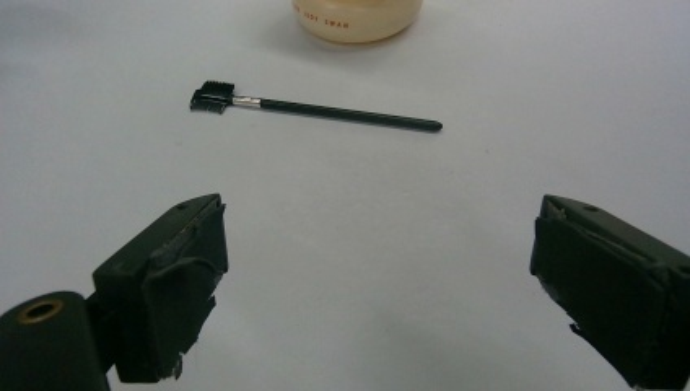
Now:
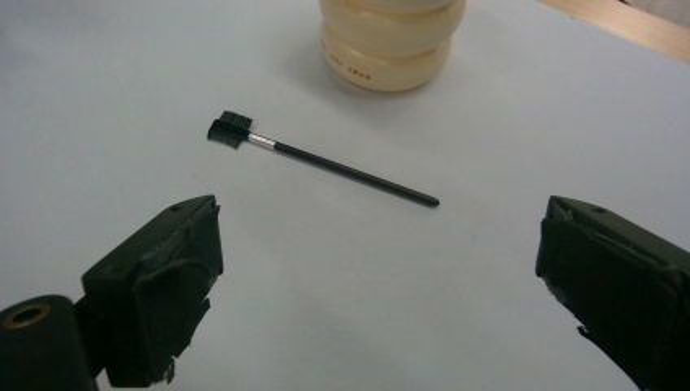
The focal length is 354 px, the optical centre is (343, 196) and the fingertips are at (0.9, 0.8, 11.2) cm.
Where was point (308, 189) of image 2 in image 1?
[300, 137]
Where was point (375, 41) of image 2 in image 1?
out of view
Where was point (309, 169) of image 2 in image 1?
[298, 119]
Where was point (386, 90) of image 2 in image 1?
[365, 41]
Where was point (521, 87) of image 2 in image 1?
[502, 19]
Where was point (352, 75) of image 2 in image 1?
[329, 28]
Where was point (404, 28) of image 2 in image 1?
out of view
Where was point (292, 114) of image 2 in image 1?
[274, 76]
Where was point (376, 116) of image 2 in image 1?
[359, 64]
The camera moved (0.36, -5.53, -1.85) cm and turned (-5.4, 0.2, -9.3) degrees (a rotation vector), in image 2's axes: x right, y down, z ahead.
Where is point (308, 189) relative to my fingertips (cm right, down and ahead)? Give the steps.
Same point in image 1: (300, 137)
Lens distortion: small
Without the rotation = (300, 137) rotated by (5.4, -0.2, 9.3) degrees = (311, 96)
Parallax in y = 96 - 189 = -93 px
Pixels from centre = 96 - 196 = -100 px
Depth = (focal length × move down - pixels from centre × move ahead) / parallax = (354 × (-5.53) - (-100) × (-1.85)) / (-93) = (-1957.62 - 185) / (-93) = -2142.62 / (-93) = 23.0 cm
Right of the camera = (x - centre x) × depth / focal length = (308 - 343) × 23.0 / 354 = -2.3 cm
Down from the camera = (y - centre y) × depth / focal length = (189 - 196) × 23.0 / 354 = -0.5 cm
From the fingertips = (right, down, depth) - fingertips = (-2.3, -0.5, 23.0) - (0.9, 0.8, 11.2) = (-3.2, -1.3, 11.8) cm
Between the fingers? no
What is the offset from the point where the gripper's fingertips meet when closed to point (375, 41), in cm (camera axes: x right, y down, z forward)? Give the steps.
Same point in image 1: out of view, so can't triangulate
Depth by eye ≈ 22.8 cm
Right of the camera = (x - centre x) × depth / focal length = (375 - 343) × 22.8 / 354 = 2.1 cm
Down from the camera = (y - centre y) × depth / focal length = (41 - 196) × 22.8 / 354 = -10.0 cm
From the fingertips = (right, down, depth) - fingertips = (2.1, -10.0, 22.8) - (0.9, 0.8, 11.2) = (1.2, -10.8, 11.6) cm
Between the fingers? no
